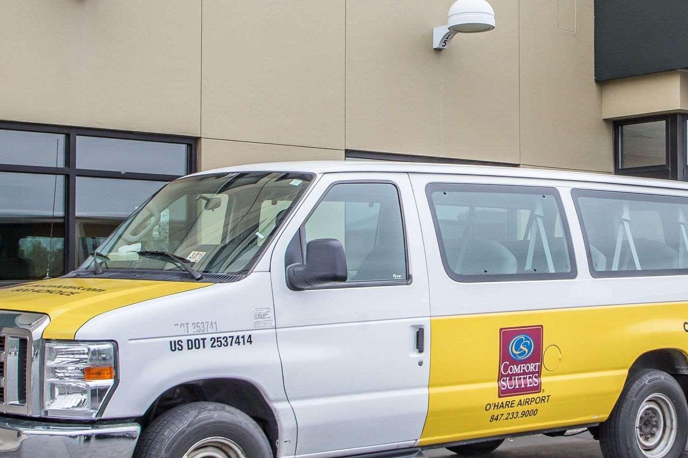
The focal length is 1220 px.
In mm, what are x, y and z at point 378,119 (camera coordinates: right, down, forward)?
(382, -1218, 13589)

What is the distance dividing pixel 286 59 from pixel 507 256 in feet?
17.3

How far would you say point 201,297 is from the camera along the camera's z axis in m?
6.91

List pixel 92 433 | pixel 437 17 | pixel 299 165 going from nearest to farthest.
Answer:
pixel 92 433 → pixel 299 165 → pixel 437 17

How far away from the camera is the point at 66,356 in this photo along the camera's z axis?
6552mm

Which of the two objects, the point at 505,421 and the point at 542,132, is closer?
the point at 505,421

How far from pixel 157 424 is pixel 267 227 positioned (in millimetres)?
1344

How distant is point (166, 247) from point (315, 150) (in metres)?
5.56

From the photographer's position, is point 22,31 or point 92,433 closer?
point 92,433

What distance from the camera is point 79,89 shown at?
1157cm

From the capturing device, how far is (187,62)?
12.2 m

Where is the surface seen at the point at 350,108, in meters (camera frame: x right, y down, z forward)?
(0.07, -1.31, 13.36)

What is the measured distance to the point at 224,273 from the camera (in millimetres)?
7171

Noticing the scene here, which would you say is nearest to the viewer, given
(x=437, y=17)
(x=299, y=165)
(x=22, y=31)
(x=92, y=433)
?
(x=92, y=433)

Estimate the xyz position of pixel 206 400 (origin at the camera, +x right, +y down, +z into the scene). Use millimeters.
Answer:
(-769, 968, 7106)

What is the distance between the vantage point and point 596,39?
615 inches

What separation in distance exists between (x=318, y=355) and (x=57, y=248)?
4.92m

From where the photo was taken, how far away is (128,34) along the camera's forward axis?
38.9ft

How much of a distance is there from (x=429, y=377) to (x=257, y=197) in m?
1.56

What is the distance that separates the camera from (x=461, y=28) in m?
13.5

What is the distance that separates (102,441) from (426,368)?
6.95 ft

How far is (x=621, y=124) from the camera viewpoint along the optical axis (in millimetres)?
15792

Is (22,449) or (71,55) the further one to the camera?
(71,55)
